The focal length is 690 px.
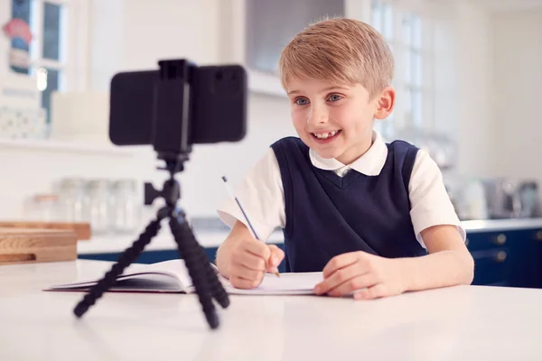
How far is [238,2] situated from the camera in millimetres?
3338

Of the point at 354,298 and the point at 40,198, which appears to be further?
the point at 40,198

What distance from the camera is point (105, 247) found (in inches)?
89.9

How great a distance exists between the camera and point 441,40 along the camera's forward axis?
217 inches

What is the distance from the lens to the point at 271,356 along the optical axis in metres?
0.52

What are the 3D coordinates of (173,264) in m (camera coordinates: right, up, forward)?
(-0.14, -0.12, 1.00)

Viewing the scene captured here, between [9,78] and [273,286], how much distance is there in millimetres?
2044

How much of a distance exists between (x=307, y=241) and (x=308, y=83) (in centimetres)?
34

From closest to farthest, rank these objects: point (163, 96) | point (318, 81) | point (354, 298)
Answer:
point (163, 96) < point (354, 298) < point (318, 81)

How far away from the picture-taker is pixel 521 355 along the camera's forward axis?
54cm

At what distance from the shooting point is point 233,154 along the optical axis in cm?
346

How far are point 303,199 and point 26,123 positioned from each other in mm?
1616

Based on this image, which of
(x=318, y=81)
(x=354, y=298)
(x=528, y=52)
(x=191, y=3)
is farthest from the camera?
(x=528, y=52)

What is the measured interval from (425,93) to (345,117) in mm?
4407

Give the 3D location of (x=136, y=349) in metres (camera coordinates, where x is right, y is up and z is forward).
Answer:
(-0.11, -0.13, 0.55)

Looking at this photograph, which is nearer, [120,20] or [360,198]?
[360,198]

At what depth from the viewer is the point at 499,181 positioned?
5.45 m

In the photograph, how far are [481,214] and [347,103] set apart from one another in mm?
3934

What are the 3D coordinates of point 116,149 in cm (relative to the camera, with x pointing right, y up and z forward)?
(-64, 13, 286)

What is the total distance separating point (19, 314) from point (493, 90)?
18.5 ft

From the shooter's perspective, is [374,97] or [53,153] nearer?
[374,97]

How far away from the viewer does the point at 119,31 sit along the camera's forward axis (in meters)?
2.95

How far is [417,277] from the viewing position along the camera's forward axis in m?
0.96
